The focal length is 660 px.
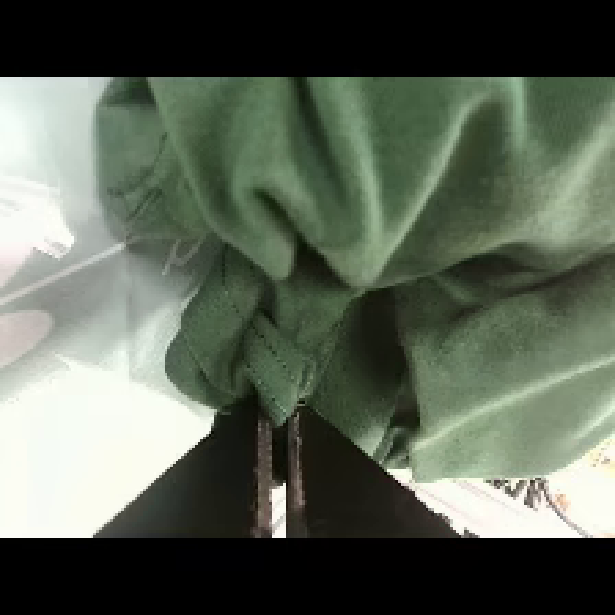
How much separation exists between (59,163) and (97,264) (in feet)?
0.084

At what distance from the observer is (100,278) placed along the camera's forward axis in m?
0.140

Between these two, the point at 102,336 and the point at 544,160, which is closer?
the point at 544,160

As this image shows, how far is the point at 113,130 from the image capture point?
0.388 ft

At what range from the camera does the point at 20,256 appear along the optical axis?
121 millimetres

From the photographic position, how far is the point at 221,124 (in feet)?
0.341

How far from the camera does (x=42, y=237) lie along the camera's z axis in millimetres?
123

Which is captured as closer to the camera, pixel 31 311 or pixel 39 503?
pixel 31 311

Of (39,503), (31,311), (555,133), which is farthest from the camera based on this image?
(39,503)

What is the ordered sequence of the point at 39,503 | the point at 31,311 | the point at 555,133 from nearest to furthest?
the point at 555,133 → the point at 31,311 → the point at 39,503

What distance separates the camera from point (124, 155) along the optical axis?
120 mm

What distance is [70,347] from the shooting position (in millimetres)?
144

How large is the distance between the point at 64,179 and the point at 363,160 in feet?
0.184

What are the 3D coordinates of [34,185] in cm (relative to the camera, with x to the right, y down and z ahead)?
(-4.5, -2.4, 11.7)

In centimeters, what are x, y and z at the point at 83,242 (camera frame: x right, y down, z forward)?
(-4.0, -1.5, 13.2)

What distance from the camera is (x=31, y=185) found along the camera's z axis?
116 mm

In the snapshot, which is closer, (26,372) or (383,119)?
(383,119)

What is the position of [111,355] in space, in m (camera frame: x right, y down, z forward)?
(-0.042, 0.009, 0.157)

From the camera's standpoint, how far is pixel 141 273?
0.148 m

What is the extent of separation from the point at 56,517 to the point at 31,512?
1.2 centimetres

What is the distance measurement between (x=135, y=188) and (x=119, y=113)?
0.045 ft

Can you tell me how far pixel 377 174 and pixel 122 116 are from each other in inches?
1.85

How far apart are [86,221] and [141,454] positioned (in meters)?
0.087
